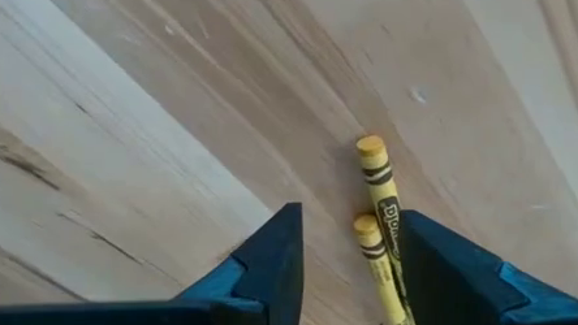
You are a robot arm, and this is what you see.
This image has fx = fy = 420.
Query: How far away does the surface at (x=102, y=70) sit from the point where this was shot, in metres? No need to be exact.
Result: about 0.13 m
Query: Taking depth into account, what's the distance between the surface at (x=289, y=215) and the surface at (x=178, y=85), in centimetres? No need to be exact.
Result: about 6 cm
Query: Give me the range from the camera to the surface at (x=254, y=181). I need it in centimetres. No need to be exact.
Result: about 15 cm
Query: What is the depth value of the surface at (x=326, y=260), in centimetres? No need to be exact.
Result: about 16 cm
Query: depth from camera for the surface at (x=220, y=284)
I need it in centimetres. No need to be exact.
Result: about 7 cm
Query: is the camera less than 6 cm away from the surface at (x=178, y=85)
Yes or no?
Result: no
